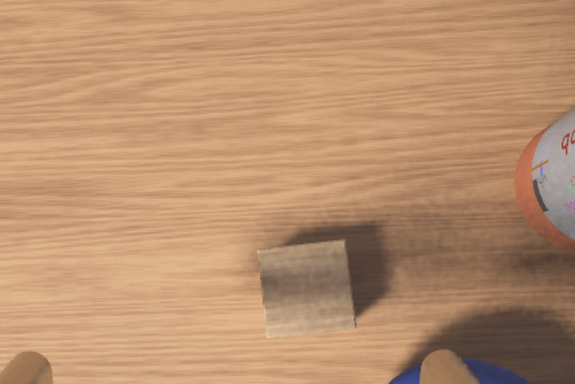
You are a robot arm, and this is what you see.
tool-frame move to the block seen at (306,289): Right: 0.02 metres, up: 0.00 metres and forward: 0.06 metres
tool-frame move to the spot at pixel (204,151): Left: 0.01 metres, up: 0.04 metres and forward: 0.11 metres
